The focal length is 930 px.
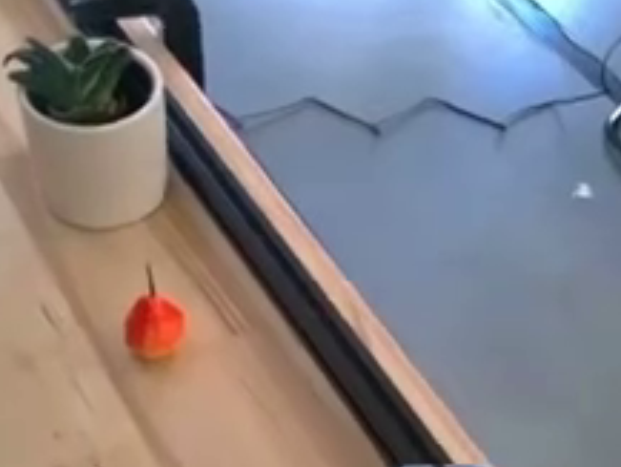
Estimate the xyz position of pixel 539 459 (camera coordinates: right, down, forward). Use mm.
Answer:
(369, 363, 1437)

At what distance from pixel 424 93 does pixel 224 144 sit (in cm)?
154.0

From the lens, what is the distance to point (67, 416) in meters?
0.450

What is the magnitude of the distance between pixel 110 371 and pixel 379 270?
4.094 feet

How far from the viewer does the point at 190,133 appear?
0.578 meters

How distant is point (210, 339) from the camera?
48.8 centimetres

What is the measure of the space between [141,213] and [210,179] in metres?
0.046

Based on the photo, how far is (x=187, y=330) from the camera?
19.29 inches

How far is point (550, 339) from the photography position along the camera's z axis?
1.610m

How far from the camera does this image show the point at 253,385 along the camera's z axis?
1.540 feet

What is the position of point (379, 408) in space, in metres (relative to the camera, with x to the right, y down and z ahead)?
(0.035, 0.087, 0.454)

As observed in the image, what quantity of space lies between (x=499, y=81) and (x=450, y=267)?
0.588 m

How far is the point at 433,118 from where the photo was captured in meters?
2.005

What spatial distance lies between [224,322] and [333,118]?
1.516 meters

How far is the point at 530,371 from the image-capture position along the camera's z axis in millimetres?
1558

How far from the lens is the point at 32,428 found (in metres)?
0.445

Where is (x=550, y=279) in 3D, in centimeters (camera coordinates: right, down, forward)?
(45.1, 8.7, 170.7)

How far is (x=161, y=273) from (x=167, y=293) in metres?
0.015
